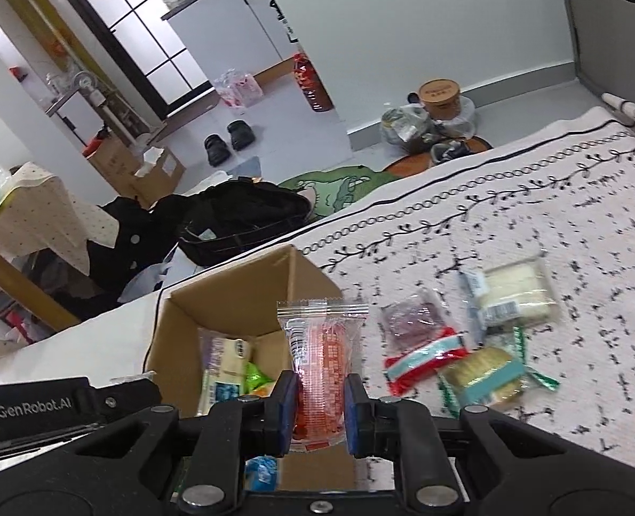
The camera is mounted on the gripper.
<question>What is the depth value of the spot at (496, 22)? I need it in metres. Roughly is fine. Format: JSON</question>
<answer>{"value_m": 1.05}</answer>
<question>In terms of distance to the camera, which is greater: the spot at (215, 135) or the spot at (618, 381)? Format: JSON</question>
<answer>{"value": "spot at (215, 135)"}</answer>
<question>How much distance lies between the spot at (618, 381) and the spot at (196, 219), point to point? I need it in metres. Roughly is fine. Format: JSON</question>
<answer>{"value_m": 1.09}</answer>
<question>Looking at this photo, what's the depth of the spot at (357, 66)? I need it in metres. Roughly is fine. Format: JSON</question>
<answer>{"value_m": 1.21}</answer>
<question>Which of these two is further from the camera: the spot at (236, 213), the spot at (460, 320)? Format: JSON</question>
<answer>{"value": "spot at (236, 213)"}</answer>
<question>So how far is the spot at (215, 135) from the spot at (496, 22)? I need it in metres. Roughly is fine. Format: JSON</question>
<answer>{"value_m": 1.37}</answer>
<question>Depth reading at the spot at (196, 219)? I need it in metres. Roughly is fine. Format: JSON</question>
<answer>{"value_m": 1.12}</answer>
